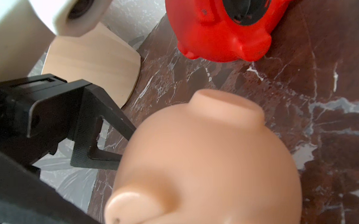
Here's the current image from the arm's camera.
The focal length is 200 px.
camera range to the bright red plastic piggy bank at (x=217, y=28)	16.1 cm
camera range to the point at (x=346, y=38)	14.3 cm
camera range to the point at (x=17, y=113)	11.5 cm
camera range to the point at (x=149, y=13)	57.8 cm
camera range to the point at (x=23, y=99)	11.5 cm
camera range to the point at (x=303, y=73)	15.9 cm
